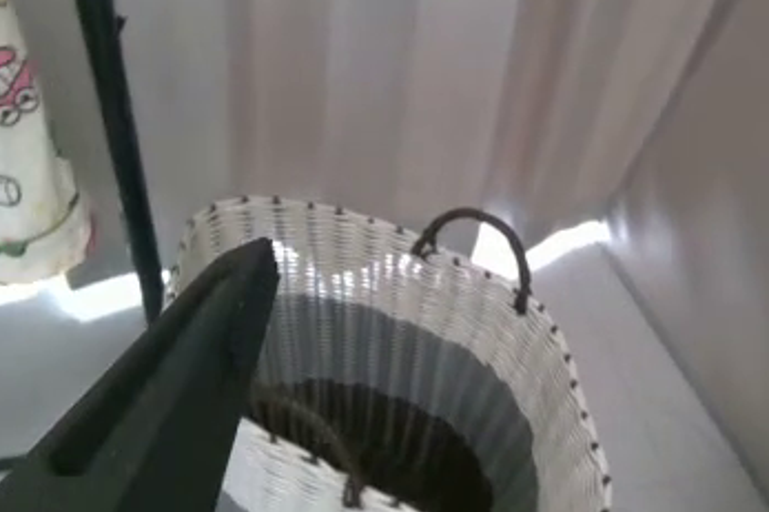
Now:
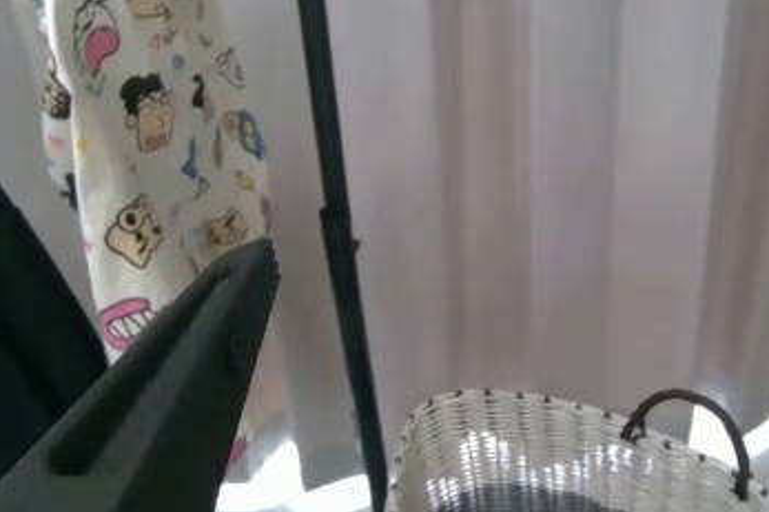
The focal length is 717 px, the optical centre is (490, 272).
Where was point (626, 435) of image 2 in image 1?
[416, 251]
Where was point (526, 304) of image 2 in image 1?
[320, 109]
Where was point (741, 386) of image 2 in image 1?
[527, 205]
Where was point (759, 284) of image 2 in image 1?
[554, 109]
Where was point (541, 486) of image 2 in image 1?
[329, 297]
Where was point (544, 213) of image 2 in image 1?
[344, 10]
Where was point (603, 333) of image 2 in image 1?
[400, 146]
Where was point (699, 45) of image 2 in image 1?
out of view
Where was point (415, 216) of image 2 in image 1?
out of view
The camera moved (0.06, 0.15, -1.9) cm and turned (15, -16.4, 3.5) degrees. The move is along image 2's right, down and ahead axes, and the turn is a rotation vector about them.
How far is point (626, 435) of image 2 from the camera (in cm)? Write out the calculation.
Same point in image 1: (416, 251)
Lens distortion: small
Without the rotation = (416, 251) rotated by (-15, 16.4, -3.5) degrees = (630, 442)
Parallax in y = 442 - 435 = 7 px, too small to triangulate
Depth ~ 80.6 cm
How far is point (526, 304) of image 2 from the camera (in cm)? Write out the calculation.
Same point in image 1: (320, 109)
Lens distortion: small
Without the rotation = (320, 109) rotated by (-15, 16.4, -3.5) degrees = (527, 306)
Parallax in y = 306 - 304 = 2 px, too small to triangulate
Depth ~ 135.4 cm
